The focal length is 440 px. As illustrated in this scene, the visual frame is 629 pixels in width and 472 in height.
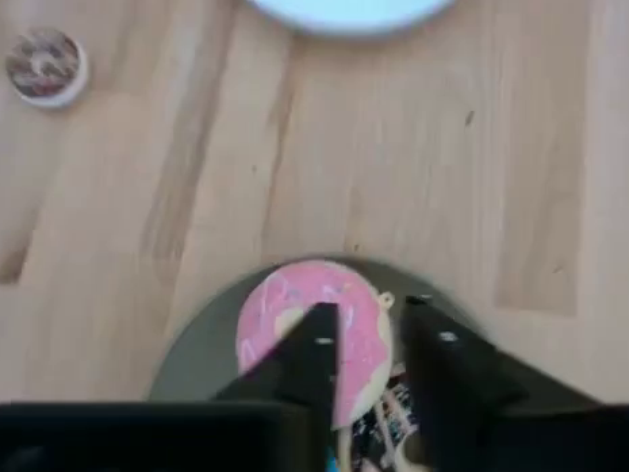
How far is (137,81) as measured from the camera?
0.941 ft

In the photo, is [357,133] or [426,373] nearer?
[426,373]

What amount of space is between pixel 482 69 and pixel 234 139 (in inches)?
6.48

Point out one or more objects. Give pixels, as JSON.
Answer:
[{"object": "pink donut", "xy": [277, 317]}]

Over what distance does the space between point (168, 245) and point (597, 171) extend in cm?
26.5

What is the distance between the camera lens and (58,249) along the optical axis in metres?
0.265

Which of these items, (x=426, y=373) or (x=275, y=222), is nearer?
(x=426, y=373)

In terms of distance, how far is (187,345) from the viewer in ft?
0.768

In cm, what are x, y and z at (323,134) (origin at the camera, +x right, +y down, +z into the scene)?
(0.6, -6.3, 27.4)

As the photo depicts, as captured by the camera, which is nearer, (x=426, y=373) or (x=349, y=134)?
(x=426, y=373)

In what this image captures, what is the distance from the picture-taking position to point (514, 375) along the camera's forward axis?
0.066m

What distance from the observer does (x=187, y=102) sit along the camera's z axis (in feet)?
0.926

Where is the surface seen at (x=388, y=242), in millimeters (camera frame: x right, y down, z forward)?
(44, 4, 259)

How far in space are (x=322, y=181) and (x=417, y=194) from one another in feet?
0.189

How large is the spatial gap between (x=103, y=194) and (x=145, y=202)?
1.06 inches

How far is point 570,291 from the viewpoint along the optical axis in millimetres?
250

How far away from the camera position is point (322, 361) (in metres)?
0.073

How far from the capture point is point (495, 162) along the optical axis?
0.267 m
